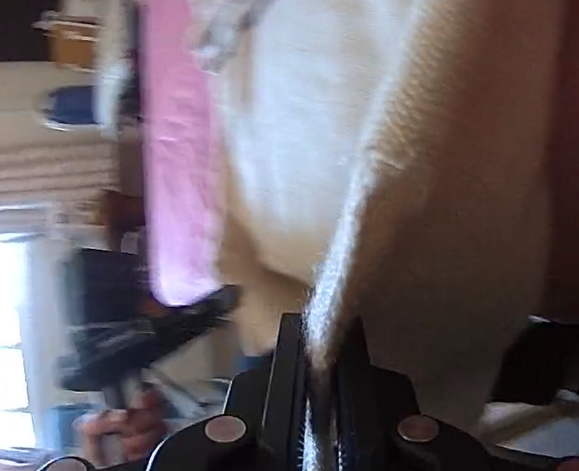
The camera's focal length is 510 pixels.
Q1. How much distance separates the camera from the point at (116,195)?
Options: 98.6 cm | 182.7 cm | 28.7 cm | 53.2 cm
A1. 182.7 cm

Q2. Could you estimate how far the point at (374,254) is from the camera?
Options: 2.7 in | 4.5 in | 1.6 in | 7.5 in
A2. 4.5 in

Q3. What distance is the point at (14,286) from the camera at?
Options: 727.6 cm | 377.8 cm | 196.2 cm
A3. 196.2 cm

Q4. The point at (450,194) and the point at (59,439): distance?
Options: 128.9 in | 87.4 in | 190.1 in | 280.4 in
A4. 87.4 in

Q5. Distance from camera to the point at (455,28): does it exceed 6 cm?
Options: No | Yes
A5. Yes

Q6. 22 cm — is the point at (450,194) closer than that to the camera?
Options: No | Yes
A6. Yes

